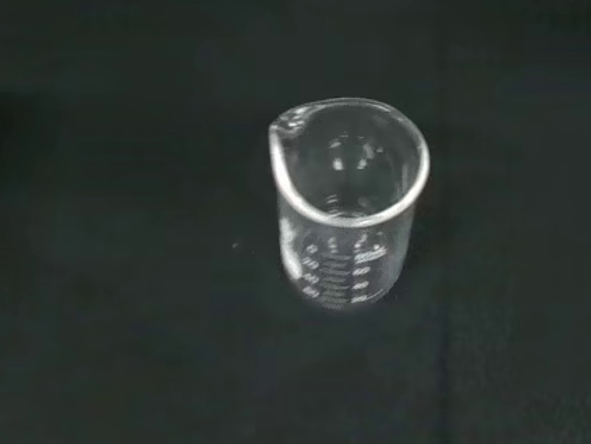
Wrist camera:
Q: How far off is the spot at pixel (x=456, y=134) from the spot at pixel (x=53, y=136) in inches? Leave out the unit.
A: 7.1
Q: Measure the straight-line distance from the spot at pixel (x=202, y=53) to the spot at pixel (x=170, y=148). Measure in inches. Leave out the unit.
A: 2.2
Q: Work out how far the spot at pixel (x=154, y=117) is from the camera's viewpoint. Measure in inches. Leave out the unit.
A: 15.5
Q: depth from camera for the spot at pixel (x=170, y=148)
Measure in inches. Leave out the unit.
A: 15.1
